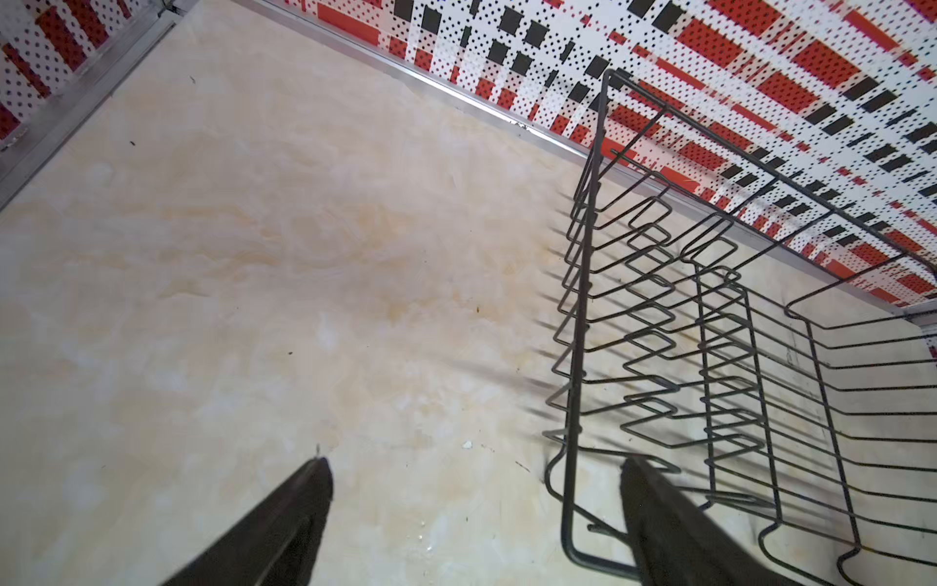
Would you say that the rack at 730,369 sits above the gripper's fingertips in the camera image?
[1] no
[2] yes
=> 2
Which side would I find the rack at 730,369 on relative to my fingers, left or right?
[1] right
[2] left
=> 1
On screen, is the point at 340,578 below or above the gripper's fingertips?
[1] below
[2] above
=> 1
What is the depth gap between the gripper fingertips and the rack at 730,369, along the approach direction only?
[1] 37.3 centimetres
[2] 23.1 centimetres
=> 2
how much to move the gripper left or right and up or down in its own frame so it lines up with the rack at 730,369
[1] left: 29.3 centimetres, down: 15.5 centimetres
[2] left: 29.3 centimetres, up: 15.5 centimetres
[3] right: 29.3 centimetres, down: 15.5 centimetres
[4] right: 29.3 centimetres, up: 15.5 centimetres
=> 3
